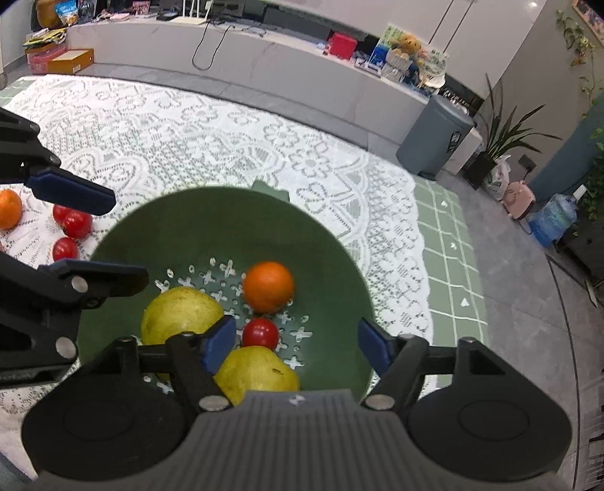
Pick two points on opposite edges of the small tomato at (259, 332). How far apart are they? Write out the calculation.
Real size ≈ 2.9 cm
Edge pixels: (242, 330), (279, 335)
Size in the image = √((279 − 242)² + (335 − 330)²) = 37 px
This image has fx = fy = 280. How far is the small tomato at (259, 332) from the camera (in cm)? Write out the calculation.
Distance = focal length × real size ÷ size in the image = 280 × 2.9 ÷ 37 = 21.9 cm
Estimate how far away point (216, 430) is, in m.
0.043
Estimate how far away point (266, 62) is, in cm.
121.0
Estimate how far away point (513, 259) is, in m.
1.258
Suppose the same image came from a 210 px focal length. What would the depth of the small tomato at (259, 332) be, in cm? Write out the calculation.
Distance = focal length × real size ÷ size in the image = 210 × 2.9 ÷ 37 = 16.5 cm
